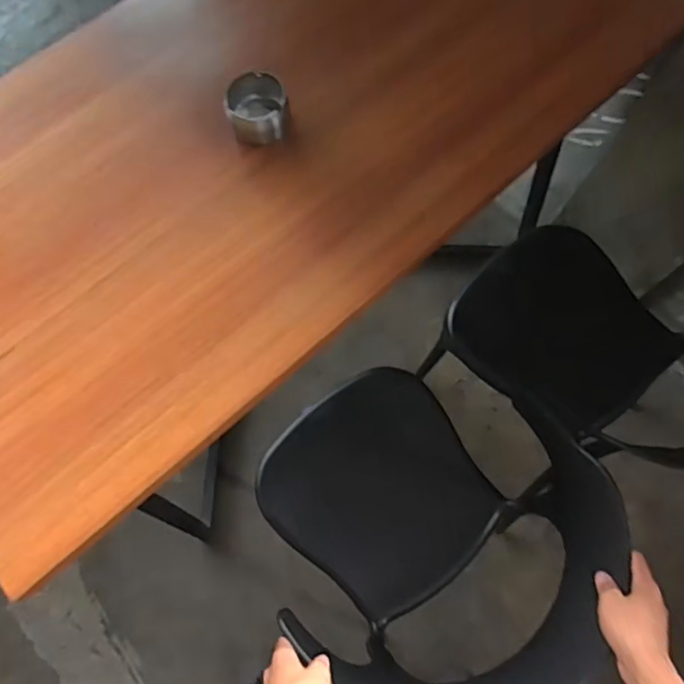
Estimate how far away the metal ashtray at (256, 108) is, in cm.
75.9
